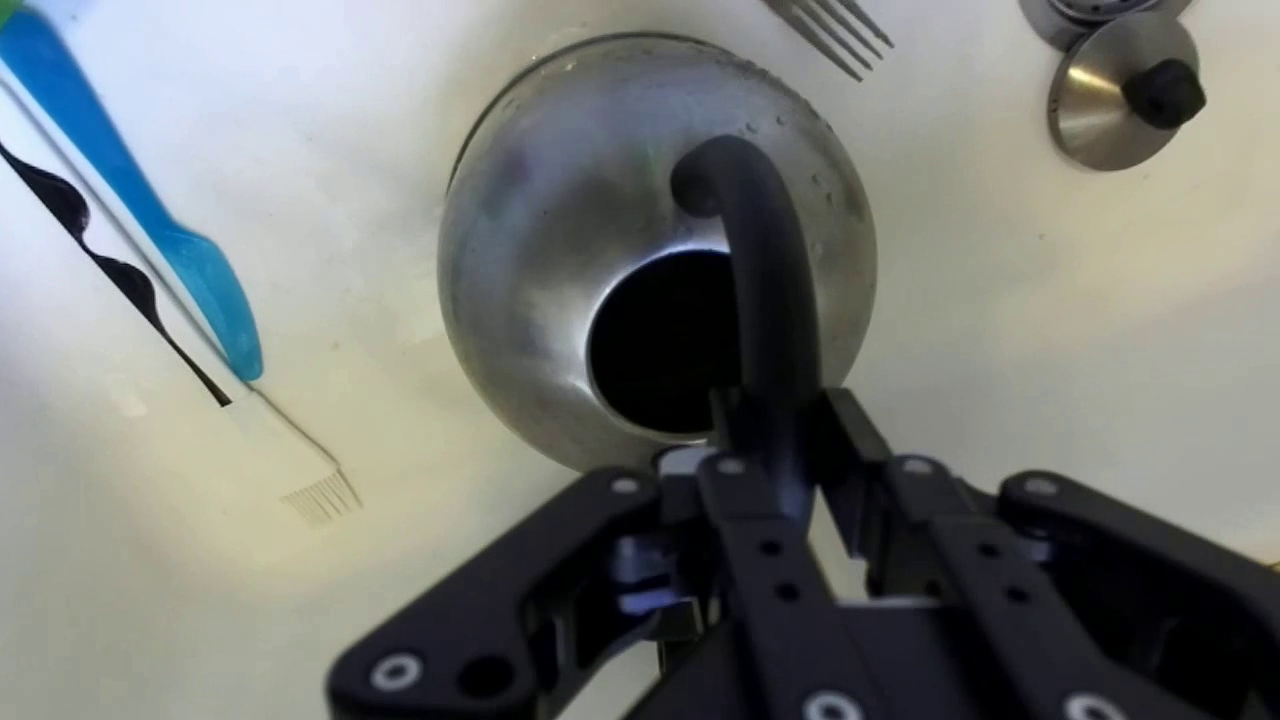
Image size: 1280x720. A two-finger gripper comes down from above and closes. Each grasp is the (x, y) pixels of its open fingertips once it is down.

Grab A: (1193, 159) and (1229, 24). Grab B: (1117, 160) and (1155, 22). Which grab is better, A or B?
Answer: B

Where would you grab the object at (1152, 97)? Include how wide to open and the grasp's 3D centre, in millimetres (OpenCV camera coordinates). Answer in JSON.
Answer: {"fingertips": [[1137, 33], [1153, 146]], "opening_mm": 58, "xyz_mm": [245, -133, 359]}

